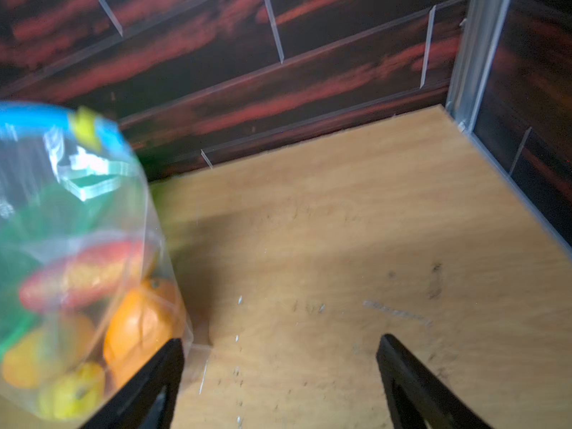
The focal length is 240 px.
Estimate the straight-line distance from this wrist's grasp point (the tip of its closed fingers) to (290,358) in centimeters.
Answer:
18.8

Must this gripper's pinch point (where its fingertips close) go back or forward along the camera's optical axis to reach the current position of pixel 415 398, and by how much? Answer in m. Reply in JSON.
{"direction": "back", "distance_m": 0.021}

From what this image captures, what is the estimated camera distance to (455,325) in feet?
0.775

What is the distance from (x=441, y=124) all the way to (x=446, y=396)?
44.5 cm

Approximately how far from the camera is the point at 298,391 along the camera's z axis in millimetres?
238

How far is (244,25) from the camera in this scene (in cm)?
36.0

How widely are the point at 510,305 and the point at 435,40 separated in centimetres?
35.5

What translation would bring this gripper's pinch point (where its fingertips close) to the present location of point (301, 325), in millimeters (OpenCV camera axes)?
(21, 68, 180)

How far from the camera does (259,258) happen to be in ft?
1.148

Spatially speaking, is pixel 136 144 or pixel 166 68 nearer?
pixel 166 68

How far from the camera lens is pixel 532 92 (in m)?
0.301

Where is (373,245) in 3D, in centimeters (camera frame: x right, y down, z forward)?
(11.1, 3.7, 31.1)

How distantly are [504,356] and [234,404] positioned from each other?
0.250 meters

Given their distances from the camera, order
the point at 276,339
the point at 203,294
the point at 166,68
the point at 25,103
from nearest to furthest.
the point at 276,339 < the point at 203,294 < the point at 166,68 < the point at 25,103

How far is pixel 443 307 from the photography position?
0.816 ft

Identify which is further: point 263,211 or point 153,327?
point 263,211

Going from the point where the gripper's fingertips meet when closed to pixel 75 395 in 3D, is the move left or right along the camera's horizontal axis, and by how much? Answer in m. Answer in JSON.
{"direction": "left", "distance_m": 0.164}

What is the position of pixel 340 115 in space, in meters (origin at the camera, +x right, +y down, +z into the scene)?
(0.104, -0.177, 0.465)

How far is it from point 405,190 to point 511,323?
0.586 feet

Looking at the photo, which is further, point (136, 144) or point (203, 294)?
point (136, 144)

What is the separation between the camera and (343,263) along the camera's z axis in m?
0.308

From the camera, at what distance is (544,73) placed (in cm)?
28.2

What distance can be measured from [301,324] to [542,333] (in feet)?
0.691

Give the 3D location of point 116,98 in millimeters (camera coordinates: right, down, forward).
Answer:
(-321, -205, 437)

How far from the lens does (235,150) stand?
20.55 inches

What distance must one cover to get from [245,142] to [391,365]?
479 millimetres

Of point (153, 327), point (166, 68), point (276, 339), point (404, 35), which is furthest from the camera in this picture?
point (166, 68)
